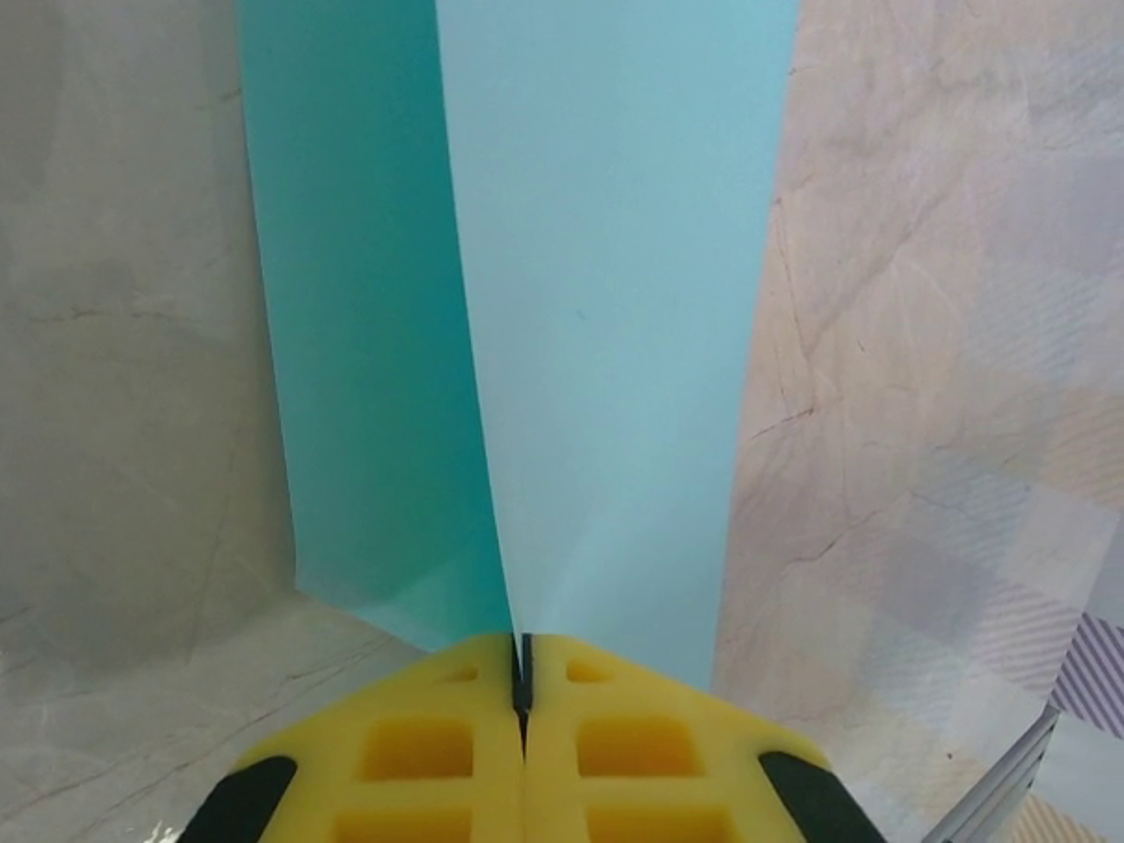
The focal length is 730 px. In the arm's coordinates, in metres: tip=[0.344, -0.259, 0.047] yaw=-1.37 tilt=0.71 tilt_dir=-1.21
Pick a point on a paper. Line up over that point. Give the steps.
Paper: pixel (613, 75)
Where the gripper would land: (411, 585)
Offset right in the image ≈ 0.037 m
Offset up in the image ≈ 0.072 m
Image right, in the arm's axes = (cos(yaw), sin(yaw)) = (cos(-1.37), sin(-1.37)) = (0.199, -0.980)
Image up, in the arm's axes = (-sin(yaw), cos(yaw)) = (0.980, 0.199)
Move = offset right * image right + offset up * image up = 0.037 * (0.199, -0.980) + 0.072 * (0.980, 0.199) = (0.078, -0.022) m
Goal = tip + move = (0.344, -0.259) + (0.078, -0.022) = (0.422, -0.281) m
Distance to move = sqrt(0.078^2 + (-0.022)^2) = 0.081 m
Lined up to begin with (within 0.02 m)? 0.081 >= 0.02, so no
